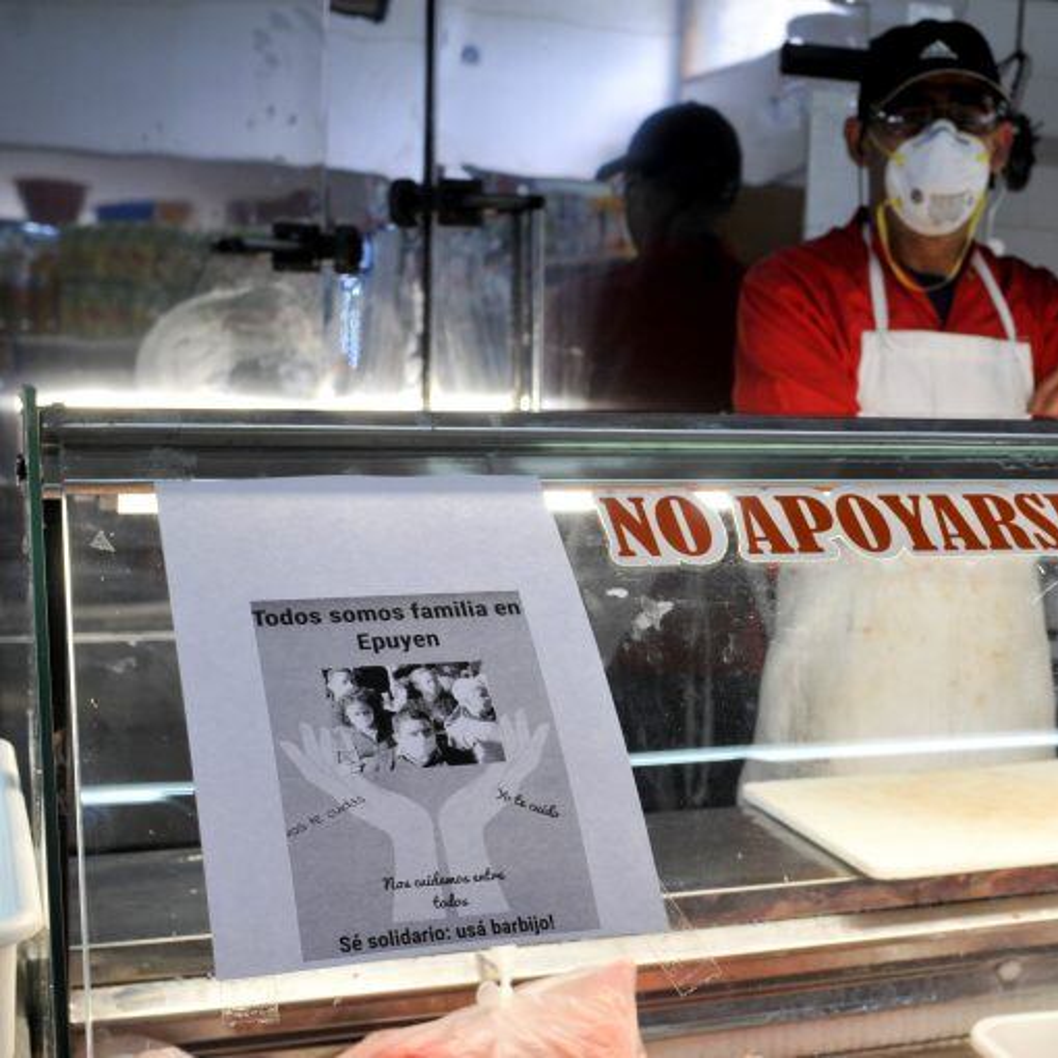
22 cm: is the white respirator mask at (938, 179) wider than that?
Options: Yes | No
No
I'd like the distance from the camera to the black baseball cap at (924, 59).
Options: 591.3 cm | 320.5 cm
320.5 cm
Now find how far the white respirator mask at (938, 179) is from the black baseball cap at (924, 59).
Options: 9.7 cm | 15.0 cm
15.0 cm
